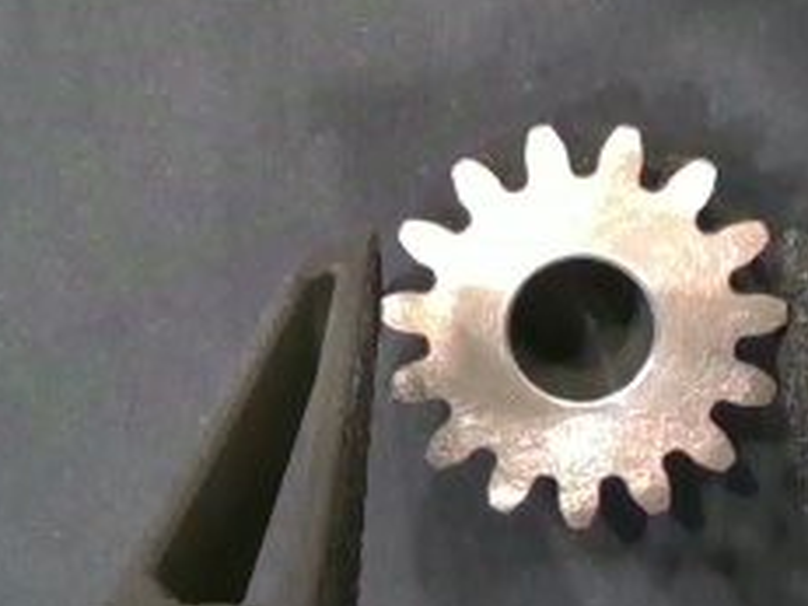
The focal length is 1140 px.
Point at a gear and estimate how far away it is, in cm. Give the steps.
Location: (624, 369)
Opposite edges: (548, 477), (627, 129)
Apparent size = √((627 − 548)² + (477 − 129)²) = 357 px
Physical size ≈ 3.9 cm
Depth = focal length × physical size / apparent size = 1140 × 3.9 / 357 = 12.5 cm
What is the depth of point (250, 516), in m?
0.09
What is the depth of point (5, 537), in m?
0.15
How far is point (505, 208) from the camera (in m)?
0.12
